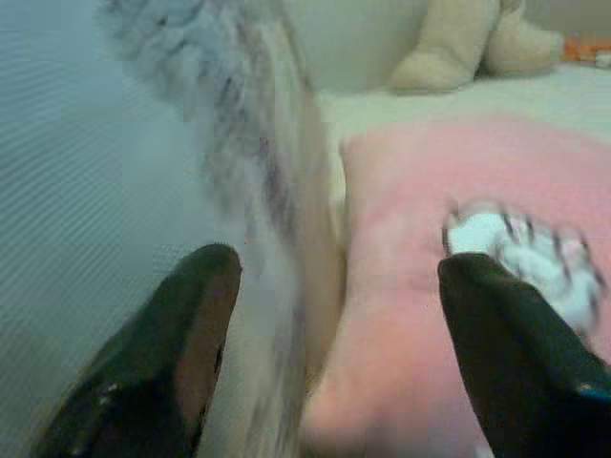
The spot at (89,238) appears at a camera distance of 8.7 cm.
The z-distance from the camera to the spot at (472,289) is 8.4 cm.
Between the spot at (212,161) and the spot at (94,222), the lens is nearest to the spot at (94,222).
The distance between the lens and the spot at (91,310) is 8.4 cm.
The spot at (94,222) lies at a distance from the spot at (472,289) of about 8.6 cm.
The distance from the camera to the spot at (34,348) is 7.2 cm.
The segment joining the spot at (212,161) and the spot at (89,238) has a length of 6.9 cm.
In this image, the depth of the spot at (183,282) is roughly 7.9 cm.
